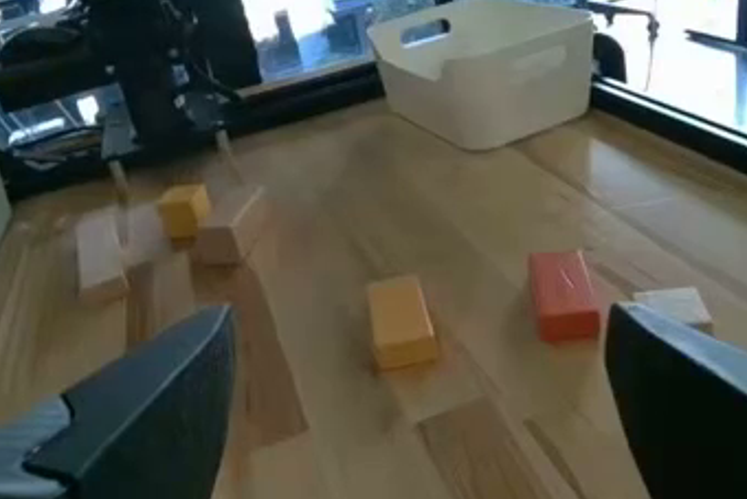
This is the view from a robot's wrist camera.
- Pulling a string tight with the tan block located at (231, 229) as the anchor and the red block located at (563, 300) as the far end, which way does it stretch in the image, right or left?
= right
- If the tan block located at (231, 229) and the red block located at (563, 300) swapped places, would the tan block located at (231, 229) end up farther left in the picture?
= no
